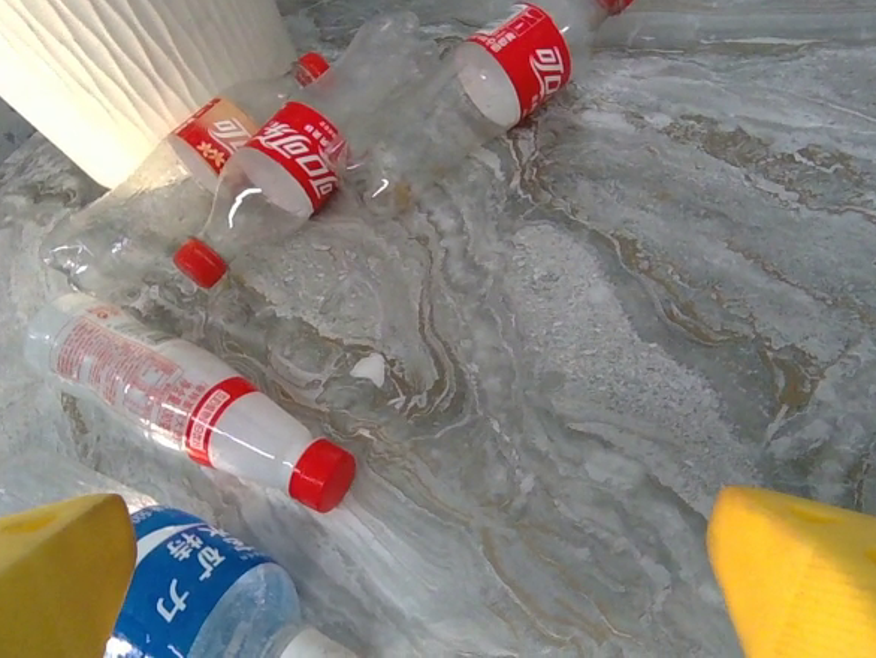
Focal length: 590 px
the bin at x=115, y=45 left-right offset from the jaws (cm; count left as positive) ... 19
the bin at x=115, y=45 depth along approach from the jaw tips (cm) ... 34
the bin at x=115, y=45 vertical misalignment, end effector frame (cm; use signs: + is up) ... 6
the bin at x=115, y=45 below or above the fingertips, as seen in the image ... above
